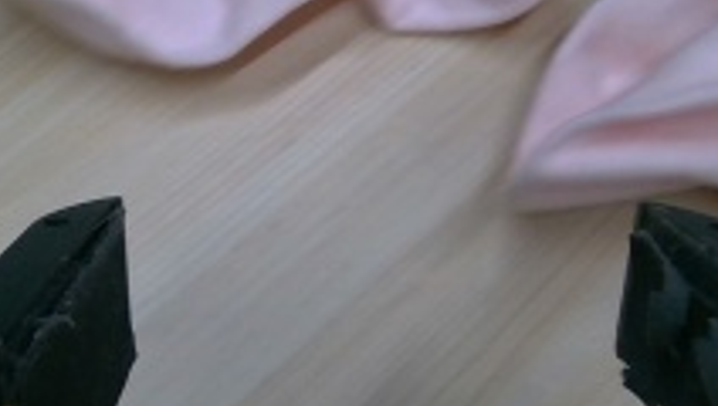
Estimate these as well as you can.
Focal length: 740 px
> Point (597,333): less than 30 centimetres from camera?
yes
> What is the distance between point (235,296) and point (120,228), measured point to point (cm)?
About 6.7 centimetres.
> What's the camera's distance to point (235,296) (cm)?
About 16.1 centimetres from the camera.
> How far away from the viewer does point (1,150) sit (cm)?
Depth: 17.8 centimetres.
